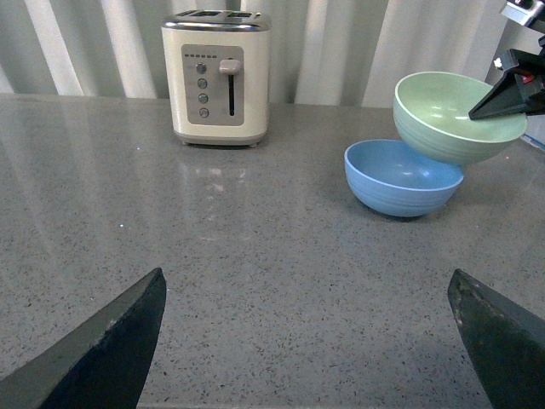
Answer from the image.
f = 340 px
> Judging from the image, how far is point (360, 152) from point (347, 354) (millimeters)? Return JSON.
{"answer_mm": 271}
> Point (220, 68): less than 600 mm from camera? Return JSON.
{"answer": true}
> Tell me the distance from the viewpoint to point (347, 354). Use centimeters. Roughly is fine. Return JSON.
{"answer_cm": 24}
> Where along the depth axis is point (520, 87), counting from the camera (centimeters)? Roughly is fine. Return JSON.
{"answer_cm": 36}
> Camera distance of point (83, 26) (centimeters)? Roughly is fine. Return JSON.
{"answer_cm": 71}
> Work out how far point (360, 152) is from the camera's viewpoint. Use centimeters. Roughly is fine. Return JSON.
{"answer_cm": 44}
